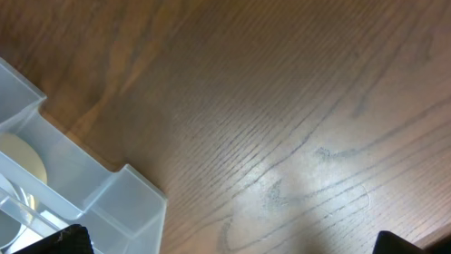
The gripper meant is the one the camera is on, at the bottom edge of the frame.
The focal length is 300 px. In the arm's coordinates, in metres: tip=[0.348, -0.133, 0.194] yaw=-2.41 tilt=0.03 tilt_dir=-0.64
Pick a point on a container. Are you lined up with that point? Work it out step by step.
Container: pixel (94, 197)
Spot straight below the gripper: (230, 98)
Error right in the picture ≈ -0.154 m
Error up in the picture ≈ -0.118 m
Picture right, in the arm's axes = (cos(yaw), sin(yaw)) = (cos(-2.41), sin(-2.41)) = (-0.744, -0.668)
Picture up, in the arm's axes = (-sin(yaw), cos(yaw)) = (0.668, -0.744)
Move = error right * picture right + error up * picture up = -0.154 * (-0.744, -0.668) + (-0.118) * (0.668, -0.744) = (0.036, 0.191) m
New position = tip + move = (0.348, -0.133) + (0.036, 0.191) = (0.384, 0.058) m
Distance to move = sqrt(0.036^2 + 0.191^2) = 0.194 m
Lined up (within 0.02 m)? 0.194 >= 0.02, so no
